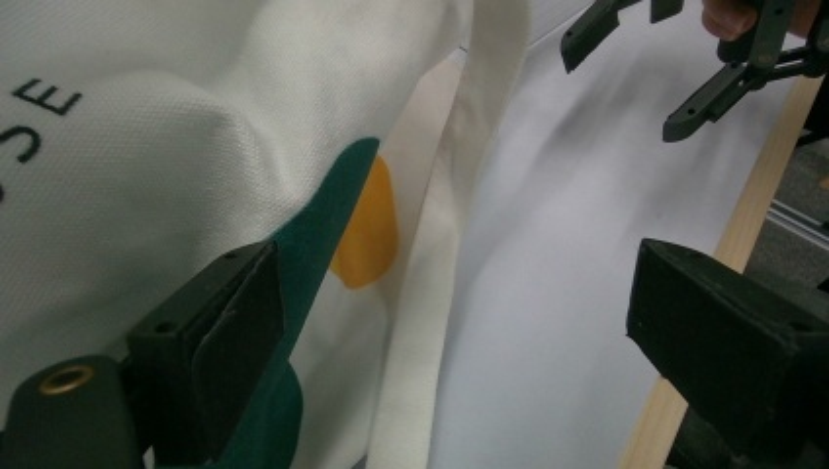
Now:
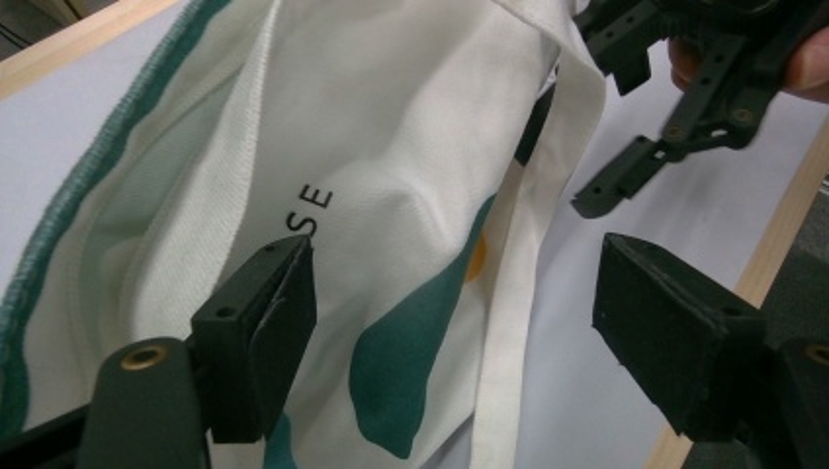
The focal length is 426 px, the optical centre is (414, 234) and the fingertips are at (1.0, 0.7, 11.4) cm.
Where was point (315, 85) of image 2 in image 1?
out of view
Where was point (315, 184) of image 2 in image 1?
[51, 78]
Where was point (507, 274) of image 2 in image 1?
[419, 271]
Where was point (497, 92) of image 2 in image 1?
[381, 5]
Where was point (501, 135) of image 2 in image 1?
[382, 59]
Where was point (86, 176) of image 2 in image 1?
out of view
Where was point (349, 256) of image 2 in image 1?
[115, 203]
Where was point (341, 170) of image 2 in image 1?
[101, 64]
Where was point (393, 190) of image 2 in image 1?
[198, 105]
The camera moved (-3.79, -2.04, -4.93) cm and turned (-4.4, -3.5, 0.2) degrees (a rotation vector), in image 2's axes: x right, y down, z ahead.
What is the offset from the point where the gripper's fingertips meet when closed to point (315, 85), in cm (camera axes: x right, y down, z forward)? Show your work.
In image 1: out of view, so can't triangulate
Estimated depth ≈ 13.4 cm
Right of the camera = (x - centre x) * depth / focal length = (315 - 414) * 13.4 / 426 = -3.1 cm
Down from the camera = (y - centre y) * depth / focal length = (85 - 234) * 13.4 / 426 = -4.7 cm
Offset = (right, down, depth) - fingertips = (-3.1, -4.7, 13.4) - (1.0, 0.7, 11.4) = (-4.1, -5.4, 2.0) cm
Is that point where the fingertips would close? no
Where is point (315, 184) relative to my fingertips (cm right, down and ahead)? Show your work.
In image 1: (51, 78)
Lens distortion: small
Without the rotation = (51, 78) rotated by (4.4, 3.5, -0.2) degrees = (83, 50)
Parallax in x = 83 - 315 = -232 px
Pixels from centre = 83 - 414 = -331 px
Depth = (focal length * move right - pixels from centre * move ahead) / parallax = (426 * (-3.79) - (-331) * (-4.93)) / (-232) = (-1614.54 - 1631.83) / (-232) = -3246.37 / (-232) = 14.0 cm
Right of the camera = (x - centre x) * depth / focal length = (315 - 414) * 14.0 / 426 = -3.3 cm
Down from the camera = (y - centre y) * depth / focal length = (184 - 234) * 14.0 / 426 = -1.6 cm
Offset = (right, down, depth) - fingertips = (-3.3, -1.6, 14.0) - (1.0, 0.7, 11.4) = (-4.3, -2.3, 2.6) cm
Is that point where the fingertips would close? no
